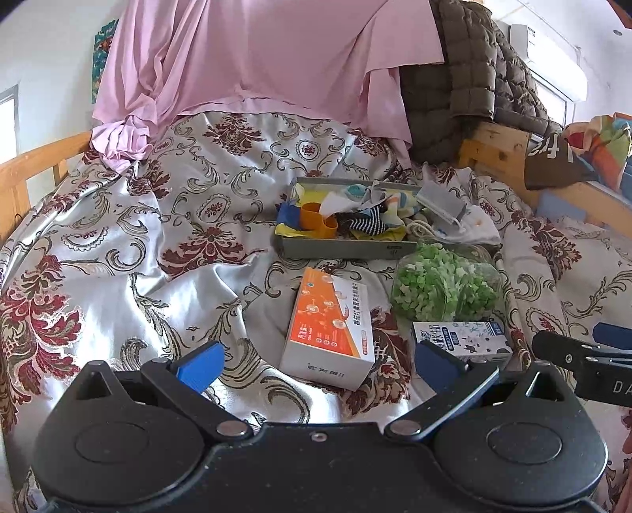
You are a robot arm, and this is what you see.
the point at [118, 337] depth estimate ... 206 millimeters
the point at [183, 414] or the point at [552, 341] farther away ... The point at [552, 341]
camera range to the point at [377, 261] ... 429 millimeters
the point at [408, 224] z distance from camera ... 427 millimeters
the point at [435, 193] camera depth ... 452 millimeters
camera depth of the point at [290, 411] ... 203 millimeters
